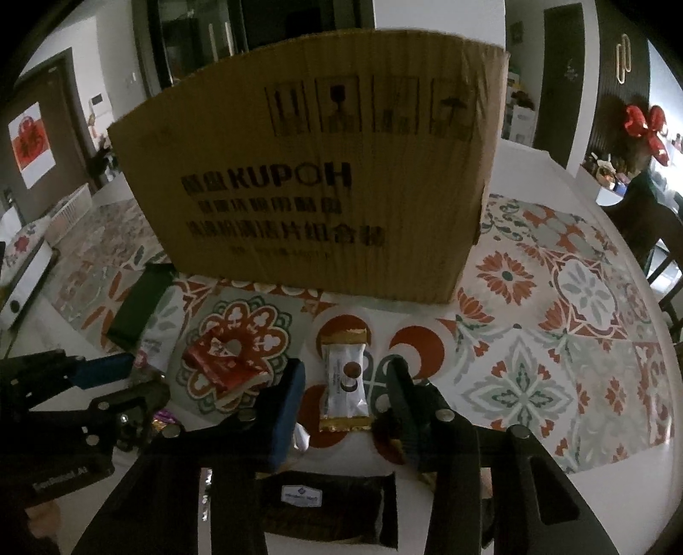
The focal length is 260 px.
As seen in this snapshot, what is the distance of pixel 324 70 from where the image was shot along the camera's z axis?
7.0 cm

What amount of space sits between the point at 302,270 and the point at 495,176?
296 millimetres

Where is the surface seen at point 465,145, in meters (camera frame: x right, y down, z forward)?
(0.046, -0.057, 0.082)

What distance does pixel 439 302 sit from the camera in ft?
0.519

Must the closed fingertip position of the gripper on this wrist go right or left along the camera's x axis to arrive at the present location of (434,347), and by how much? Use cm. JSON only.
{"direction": "right", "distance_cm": 5.1}

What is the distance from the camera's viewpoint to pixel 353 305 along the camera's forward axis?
0.170 metres

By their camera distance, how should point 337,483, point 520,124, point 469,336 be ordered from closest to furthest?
point 337,483, point 469,336, point 520,124

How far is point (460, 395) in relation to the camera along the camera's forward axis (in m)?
0.125

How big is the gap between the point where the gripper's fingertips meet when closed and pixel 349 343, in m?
0.020

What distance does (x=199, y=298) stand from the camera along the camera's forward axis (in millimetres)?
187

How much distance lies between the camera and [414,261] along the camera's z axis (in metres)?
0.136

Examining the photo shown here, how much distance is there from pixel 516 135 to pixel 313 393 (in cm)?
354.4

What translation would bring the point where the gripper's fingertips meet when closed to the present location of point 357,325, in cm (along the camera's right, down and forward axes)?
(0.6, -1.7, 3.1)

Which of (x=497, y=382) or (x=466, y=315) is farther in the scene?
(x=466, y=315)

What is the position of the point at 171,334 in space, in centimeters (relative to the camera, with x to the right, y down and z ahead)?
(-13.1, 3.0, 16.6)

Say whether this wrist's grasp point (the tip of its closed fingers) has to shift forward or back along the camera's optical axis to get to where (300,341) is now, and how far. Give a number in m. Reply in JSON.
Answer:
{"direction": "forward", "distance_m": 0.027}

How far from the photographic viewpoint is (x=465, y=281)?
176 mm

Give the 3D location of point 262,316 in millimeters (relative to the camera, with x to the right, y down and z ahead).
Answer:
(-56, 15, 170)

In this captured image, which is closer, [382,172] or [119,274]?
[382,172]

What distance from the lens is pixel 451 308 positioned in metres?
0.162

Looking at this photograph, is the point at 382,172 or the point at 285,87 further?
the point at 382,172

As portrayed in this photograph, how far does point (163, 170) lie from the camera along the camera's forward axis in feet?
0.384

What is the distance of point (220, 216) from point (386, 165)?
0.101 metres

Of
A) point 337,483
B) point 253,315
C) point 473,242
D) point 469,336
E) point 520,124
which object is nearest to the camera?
point 337,483

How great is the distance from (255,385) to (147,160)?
153 millimetres

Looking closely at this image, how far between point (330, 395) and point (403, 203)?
9.8 centimetres

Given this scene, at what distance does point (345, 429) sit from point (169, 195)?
0.173 meters
